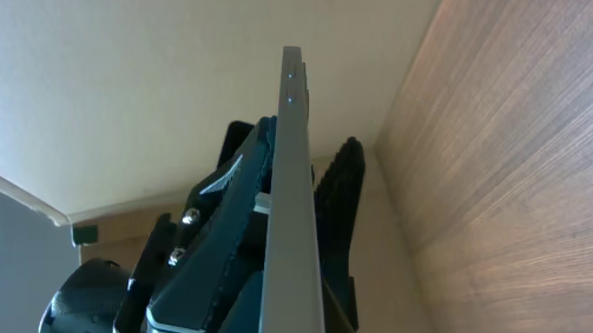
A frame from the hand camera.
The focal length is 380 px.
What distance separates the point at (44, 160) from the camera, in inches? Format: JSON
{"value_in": 26.1}
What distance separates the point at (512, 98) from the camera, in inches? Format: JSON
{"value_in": 16.7}
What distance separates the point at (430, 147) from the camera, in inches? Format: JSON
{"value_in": 25.8}
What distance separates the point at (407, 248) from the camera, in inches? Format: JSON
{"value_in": 35.0}
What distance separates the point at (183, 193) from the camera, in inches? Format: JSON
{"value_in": 36.8}
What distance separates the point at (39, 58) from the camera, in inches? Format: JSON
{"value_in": 17.8}
